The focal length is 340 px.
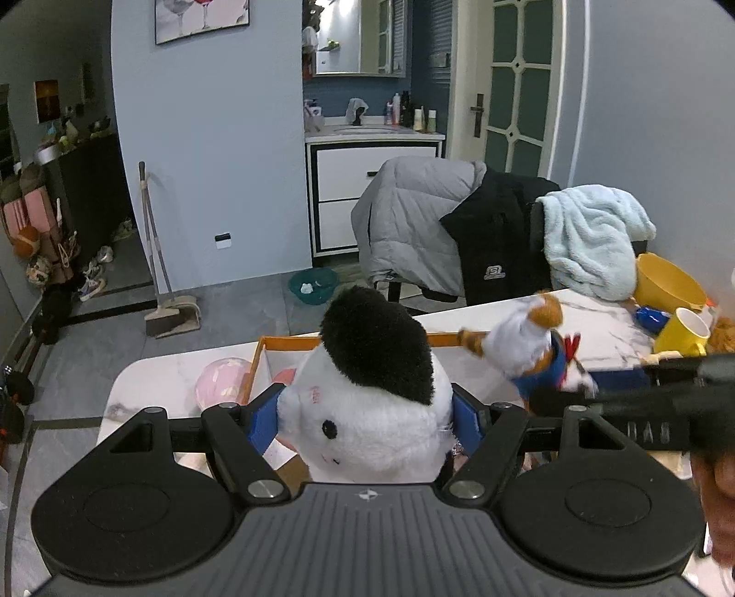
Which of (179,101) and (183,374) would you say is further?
(179,101)

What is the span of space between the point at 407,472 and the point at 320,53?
228.3cm

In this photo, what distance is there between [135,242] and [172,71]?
184.4 cm

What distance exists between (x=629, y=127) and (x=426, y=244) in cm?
75.4

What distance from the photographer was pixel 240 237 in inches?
66.31

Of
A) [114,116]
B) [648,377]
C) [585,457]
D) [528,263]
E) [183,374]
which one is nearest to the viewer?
[585,457]

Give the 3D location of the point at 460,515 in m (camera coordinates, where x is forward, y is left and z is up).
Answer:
(0.053, -0.017, -0.038)

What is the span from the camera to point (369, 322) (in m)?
0.11

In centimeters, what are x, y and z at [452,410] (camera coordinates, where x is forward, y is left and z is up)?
(11.7, -3.0, -3.7)

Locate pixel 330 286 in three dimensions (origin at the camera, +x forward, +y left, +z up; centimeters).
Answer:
(182.2, 19.7, 11.5)

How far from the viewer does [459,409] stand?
114 mm

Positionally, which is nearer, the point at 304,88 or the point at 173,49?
the point at 173,49

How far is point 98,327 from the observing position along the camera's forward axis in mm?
1559

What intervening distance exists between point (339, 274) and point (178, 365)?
5.067 ft

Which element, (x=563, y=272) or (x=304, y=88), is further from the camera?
(x=304, y=88)

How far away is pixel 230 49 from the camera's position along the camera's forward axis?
1.11 meters

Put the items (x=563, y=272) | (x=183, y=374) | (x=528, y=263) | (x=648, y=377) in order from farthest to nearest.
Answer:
(x=528, y=263)
(x=563, y=272)
(x=183, y=374)
(x=648, y=377)

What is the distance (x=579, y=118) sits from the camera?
86.6 cm

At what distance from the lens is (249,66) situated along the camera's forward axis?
119.7 cm

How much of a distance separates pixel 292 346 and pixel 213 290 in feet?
5.68

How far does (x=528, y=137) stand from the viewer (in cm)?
126.7

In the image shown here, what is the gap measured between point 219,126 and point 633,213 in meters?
1.60

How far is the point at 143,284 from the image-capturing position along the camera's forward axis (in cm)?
190.7
